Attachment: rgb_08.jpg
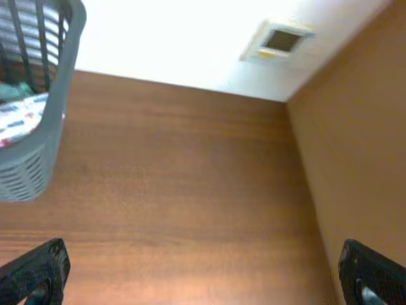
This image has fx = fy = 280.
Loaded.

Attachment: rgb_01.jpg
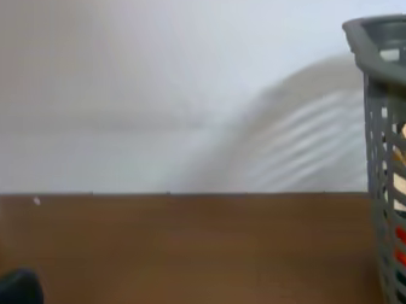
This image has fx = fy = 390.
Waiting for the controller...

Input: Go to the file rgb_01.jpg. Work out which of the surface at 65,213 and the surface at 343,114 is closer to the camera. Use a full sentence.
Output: Between the surface at 65,213 and the surface at 343,114, the one that comes first in depth is the surface at 343,114.
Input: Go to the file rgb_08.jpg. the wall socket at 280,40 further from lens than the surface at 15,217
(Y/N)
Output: Y
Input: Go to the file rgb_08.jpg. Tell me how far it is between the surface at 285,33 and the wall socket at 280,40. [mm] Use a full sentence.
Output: Going straight from the surface at 285,33 to the wall socket at 280,40 covers 20 mm.
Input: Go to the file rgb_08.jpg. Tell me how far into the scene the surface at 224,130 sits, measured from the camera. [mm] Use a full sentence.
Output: The distance between the lens and the surface at 224,130 is 741 mm.
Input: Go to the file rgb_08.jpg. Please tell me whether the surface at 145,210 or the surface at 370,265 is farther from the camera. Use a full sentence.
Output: Of the surface at 145,210 and the surface at 370,265, the more remote from the camera is the surface at 145,210.
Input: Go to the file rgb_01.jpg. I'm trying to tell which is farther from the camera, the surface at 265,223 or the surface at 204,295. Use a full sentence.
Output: Of the pair the surface at 265,223 and the surface at 204,295, the one farther out is the surface at 265,223.
